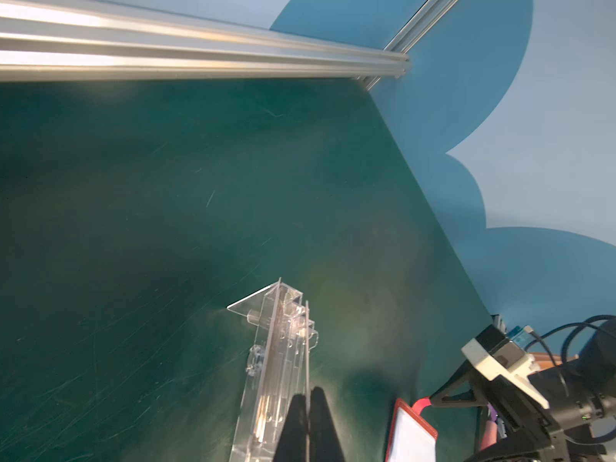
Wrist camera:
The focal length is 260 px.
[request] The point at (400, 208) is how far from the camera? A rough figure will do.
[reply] It's roughly 52 cm from the lens.
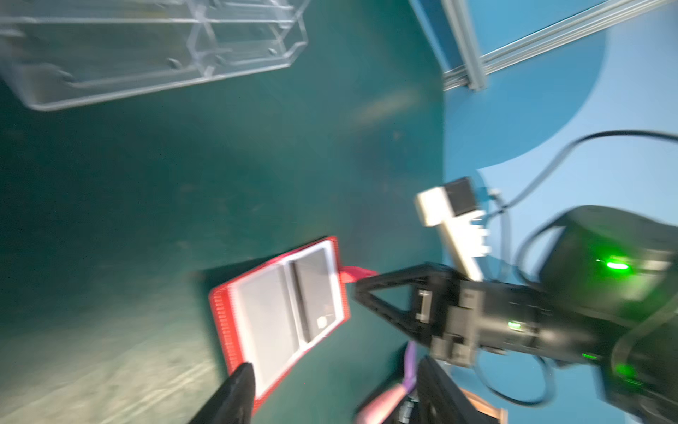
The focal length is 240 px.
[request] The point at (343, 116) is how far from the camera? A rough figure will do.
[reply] It's roughly 30 cm from the lens.
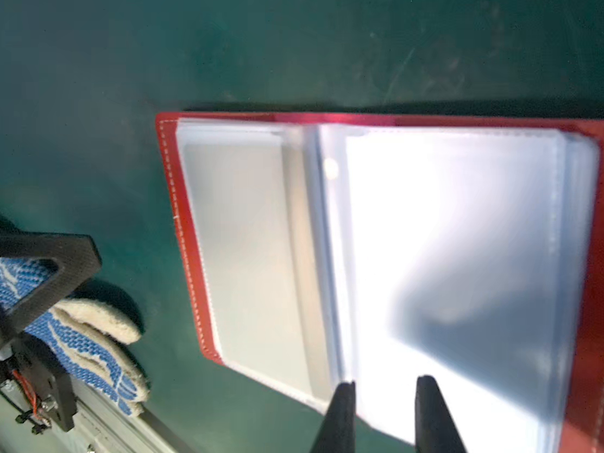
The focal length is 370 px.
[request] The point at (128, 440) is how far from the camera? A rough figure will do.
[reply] It's roughly 31 cm from the lens.
